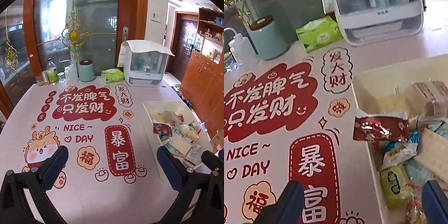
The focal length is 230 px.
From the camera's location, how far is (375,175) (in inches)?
10.90

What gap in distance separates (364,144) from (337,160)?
0.185 ft

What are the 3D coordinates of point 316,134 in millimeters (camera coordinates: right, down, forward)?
(-39, 44, 454)

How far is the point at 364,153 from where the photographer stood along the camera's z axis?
1.293 feet

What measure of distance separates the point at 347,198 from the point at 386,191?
0.220 ft

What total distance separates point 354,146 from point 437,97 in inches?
6.74

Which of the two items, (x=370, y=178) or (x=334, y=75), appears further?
(x=334, y=75)

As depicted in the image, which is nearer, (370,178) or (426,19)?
(370,178)

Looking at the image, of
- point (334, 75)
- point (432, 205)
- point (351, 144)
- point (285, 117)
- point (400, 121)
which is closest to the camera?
point (432, 205)

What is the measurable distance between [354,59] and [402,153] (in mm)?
357

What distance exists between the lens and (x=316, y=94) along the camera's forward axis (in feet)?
1.776

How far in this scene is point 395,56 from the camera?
56.7 cm

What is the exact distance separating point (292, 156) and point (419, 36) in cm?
47.8

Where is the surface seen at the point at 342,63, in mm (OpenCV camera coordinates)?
(16, -130, 604)

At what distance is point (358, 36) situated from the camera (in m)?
0.626

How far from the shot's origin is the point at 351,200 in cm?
33.9

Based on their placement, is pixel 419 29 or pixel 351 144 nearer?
pixel 351 144

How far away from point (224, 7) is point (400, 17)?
605mm

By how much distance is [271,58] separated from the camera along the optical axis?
73.7 cm

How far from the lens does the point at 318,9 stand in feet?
2.456

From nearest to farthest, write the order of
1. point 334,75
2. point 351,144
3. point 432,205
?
1. point 432,205
2. point 351,144
3. point 334,75

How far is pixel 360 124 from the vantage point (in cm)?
31.5

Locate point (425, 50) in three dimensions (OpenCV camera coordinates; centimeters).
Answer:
(23.3, -16.6, 55.6)
